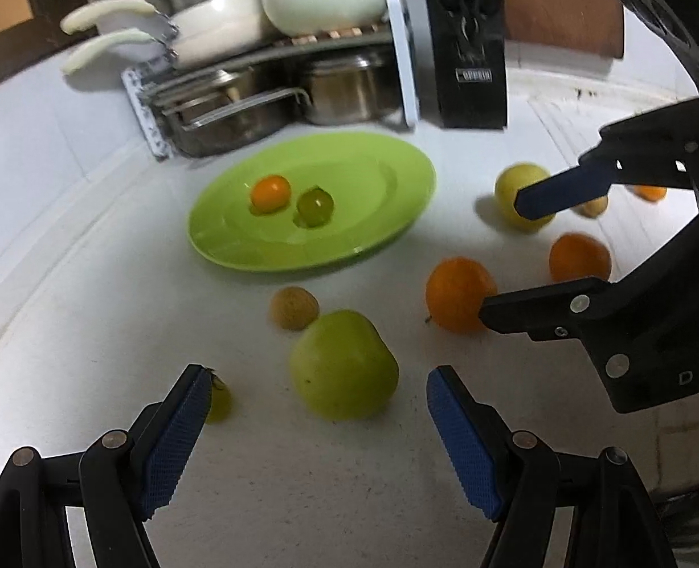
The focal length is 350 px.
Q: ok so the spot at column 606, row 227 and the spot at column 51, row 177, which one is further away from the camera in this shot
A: spot at column 51, row 177
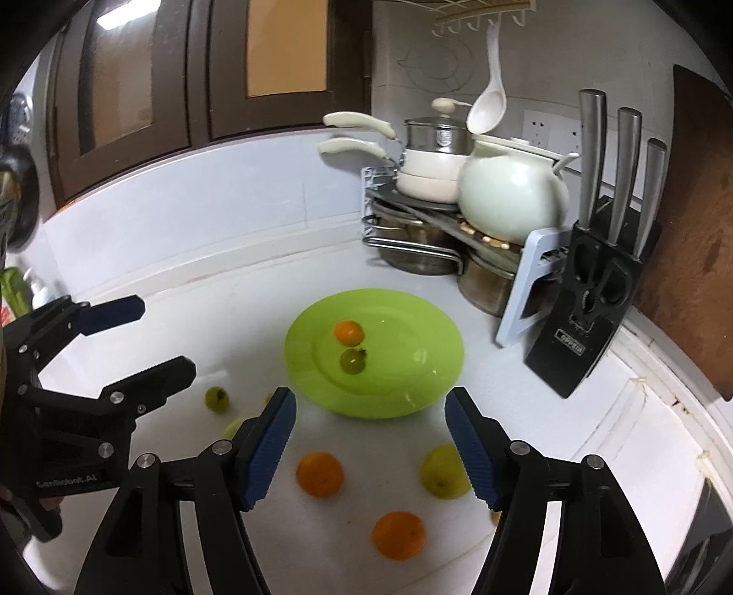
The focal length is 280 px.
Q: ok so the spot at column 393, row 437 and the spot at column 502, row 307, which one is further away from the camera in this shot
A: spot at column 502, row 307
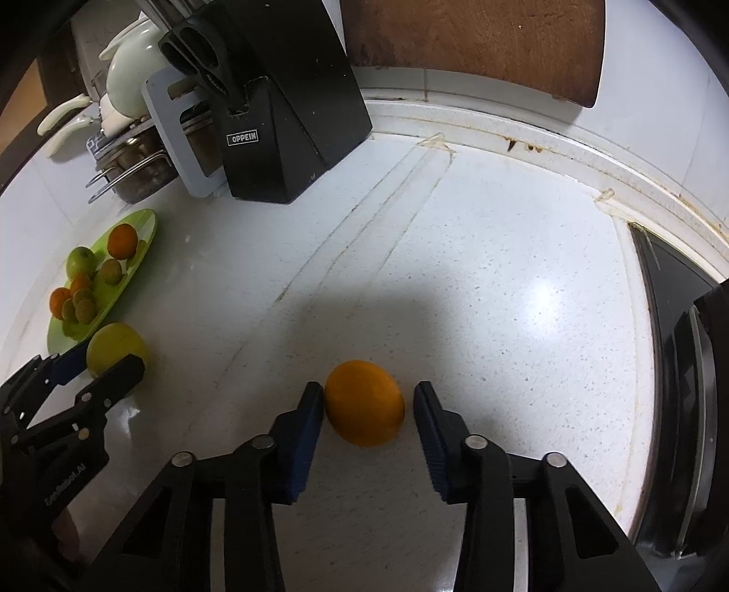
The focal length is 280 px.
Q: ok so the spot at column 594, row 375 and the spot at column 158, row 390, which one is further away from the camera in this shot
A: spot at column 158, row 390
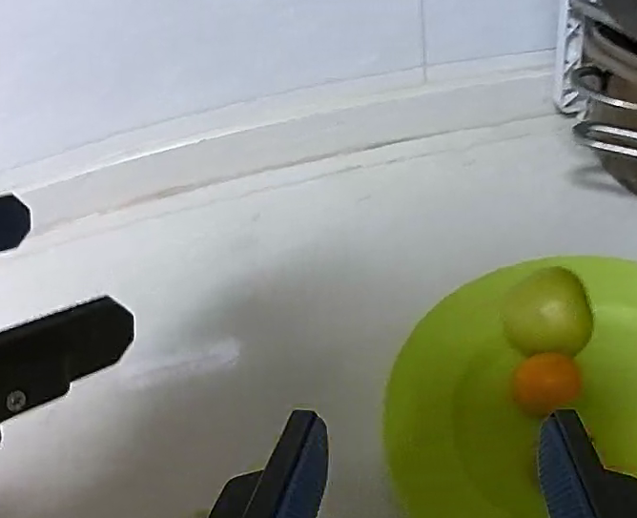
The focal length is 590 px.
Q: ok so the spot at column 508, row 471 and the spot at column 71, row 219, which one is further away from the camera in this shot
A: spot at column 71, row 219
